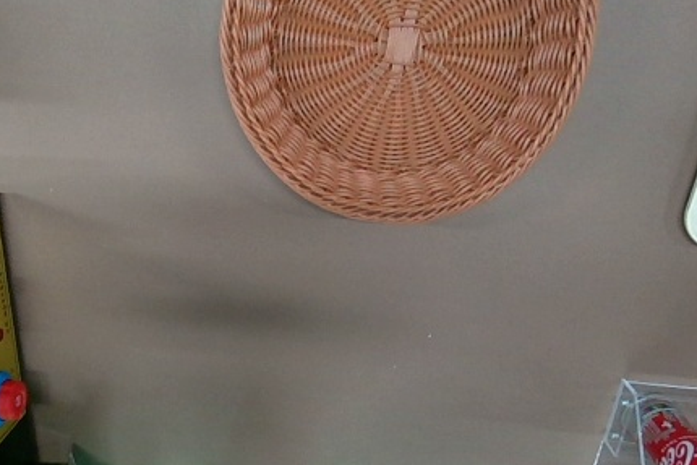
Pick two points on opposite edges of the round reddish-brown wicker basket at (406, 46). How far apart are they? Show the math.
Real size ≈ 28.8 cm
Edge pixels: (224, 64), (587, 64)
Size in the image = 587 - 224 = 363 px
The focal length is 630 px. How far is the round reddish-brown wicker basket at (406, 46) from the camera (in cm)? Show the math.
Depth = focal length × real size / size in the image = 630 × 28.8 / 363 = 50.0 cm
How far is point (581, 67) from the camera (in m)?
0.49
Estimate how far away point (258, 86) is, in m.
0.54
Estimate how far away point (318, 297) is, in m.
0.64
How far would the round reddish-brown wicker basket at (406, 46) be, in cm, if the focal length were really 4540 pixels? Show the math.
Depth = focal length × real size / size in the image = 4540 × 28.8 / 363 = 360.2 cm
